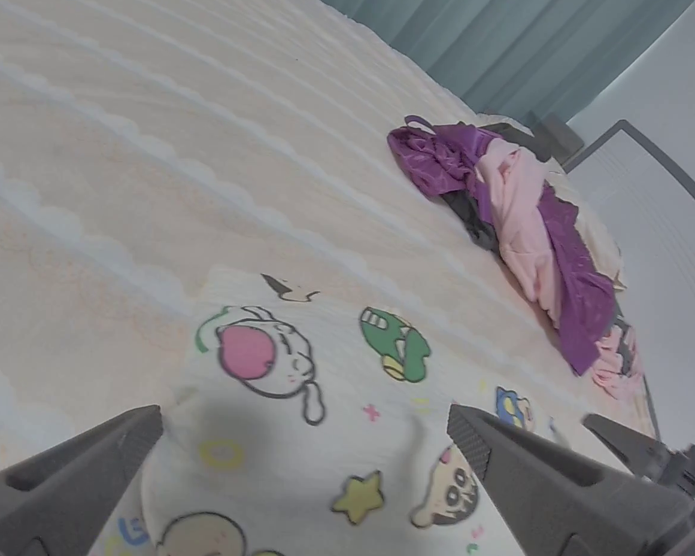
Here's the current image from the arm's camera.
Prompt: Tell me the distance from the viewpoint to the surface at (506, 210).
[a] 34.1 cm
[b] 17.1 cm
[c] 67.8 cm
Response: [a]

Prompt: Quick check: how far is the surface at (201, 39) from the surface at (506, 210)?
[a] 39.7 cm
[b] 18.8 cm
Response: [a]

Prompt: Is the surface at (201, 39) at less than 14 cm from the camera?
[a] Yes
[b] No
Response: [b]

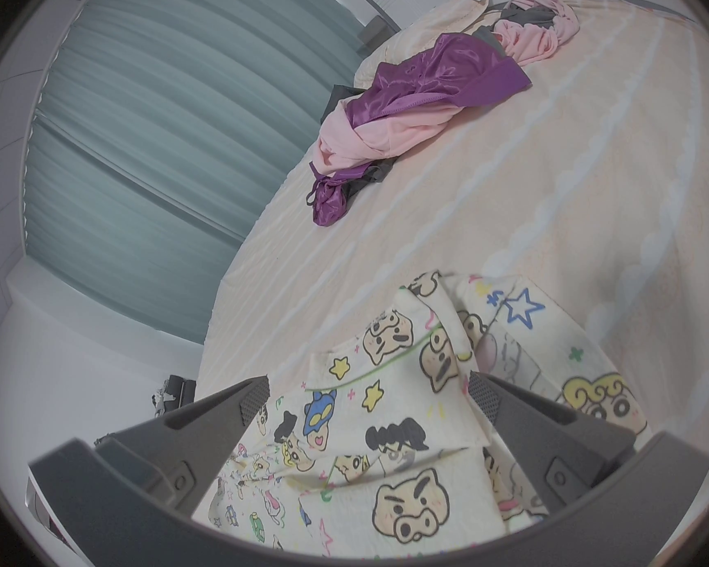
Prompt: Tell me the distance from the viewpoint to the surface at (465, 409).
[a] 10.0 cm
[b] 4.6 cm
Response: [a]

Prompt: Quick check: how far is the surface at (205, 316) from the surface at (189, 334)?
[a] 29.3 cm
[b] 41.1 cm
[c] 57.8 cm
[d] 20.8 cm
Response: [b]

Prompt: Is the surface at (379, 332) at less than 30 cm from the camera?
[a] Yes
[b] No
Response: [a]

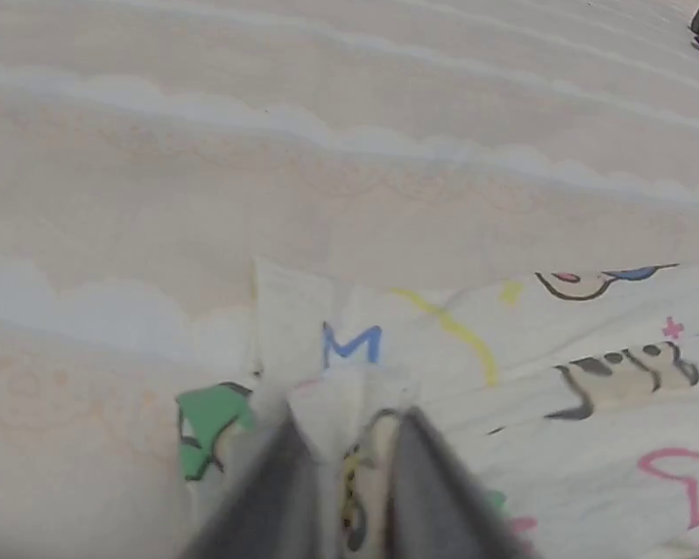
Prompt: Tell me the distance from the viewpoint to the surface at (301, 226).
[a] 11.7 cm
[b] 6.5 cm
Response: [a]

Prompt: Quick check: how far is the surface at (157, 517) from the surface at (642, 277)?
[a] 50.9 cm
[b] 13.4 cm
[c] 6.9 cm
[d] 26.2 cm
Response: [b]

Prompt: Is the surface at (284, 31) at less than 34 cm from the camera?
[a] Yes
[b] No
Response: [a]

